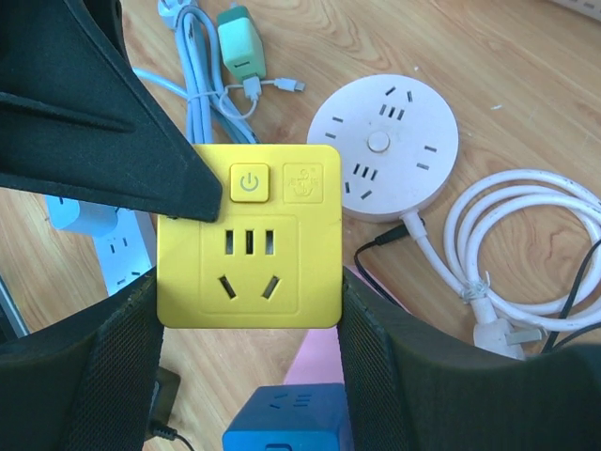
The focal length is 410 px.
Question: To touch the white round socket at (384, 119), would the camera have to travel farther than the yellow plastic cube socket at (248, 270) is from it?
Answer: yes

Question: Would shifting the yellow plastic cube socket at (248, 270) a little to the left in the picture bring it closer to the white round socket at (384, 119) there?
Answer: no

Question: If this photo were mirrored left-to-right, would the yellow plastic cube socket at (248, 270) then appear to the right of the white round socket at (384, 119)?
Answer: yes

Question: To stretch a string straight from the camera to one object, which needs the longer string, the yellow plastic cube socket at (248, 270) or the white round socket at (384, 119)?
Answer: the white round socket

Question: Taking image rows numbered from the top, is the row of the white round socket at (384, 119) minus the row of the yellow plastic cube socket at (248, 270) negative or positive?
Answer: negative

